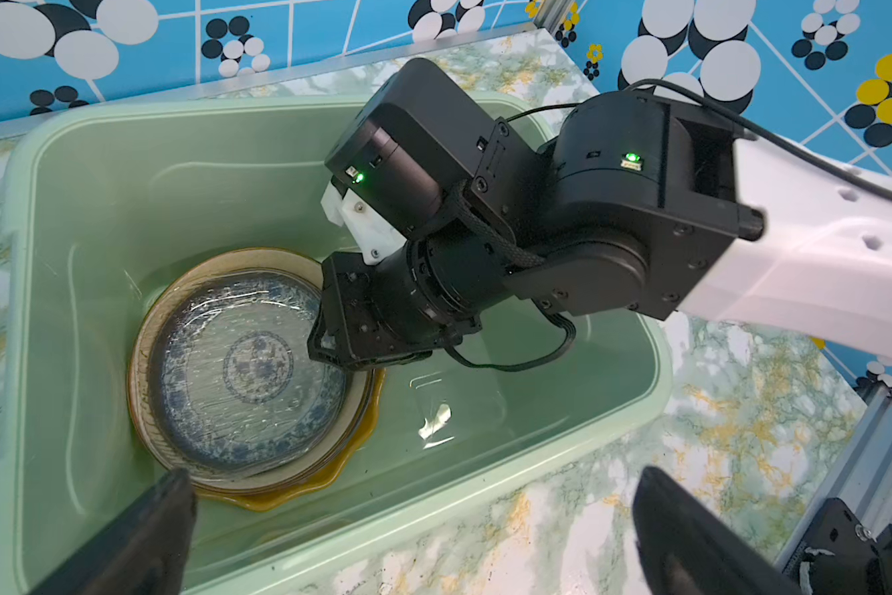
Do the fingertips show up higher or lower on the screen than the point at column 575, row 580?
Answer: higher
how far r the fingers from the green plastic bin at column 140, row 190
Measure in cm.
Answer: 29.3 cm
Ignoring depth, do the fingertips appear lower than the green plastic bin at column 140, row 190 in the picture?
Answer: yes
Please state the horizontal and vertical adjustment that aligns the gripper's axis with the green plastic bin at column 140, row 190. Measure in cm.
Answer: 18.3 cm to the left, then 2.4 cm down
